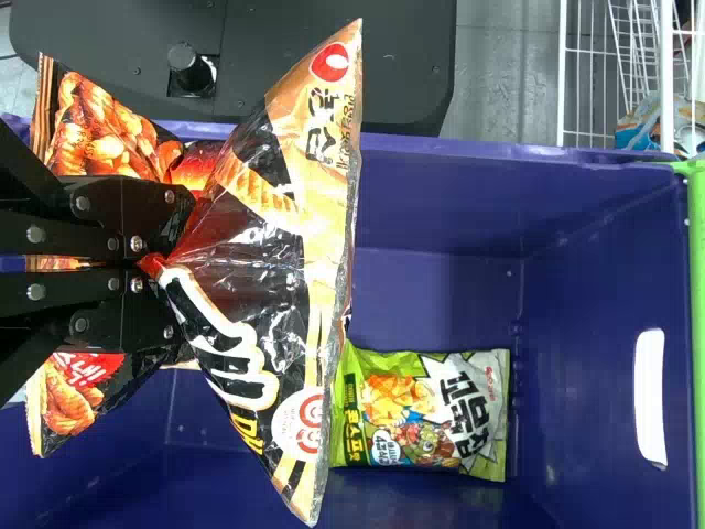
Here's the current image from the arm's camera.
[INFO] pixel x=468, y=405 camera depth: 36 centimeters
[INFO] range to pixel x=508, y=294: 40 centimeters
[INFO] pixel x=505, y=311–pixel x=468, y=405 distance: 9 centimeters
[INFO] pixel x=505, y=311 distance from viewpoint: 40 centimeters
